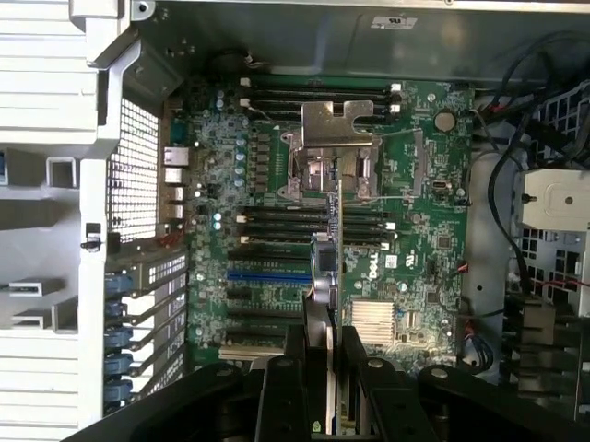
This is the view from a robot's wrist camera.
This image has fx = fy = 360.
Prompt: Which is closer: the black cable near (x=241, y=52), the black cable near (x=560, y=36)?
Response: The black cable near (x=560, y=36), I think.

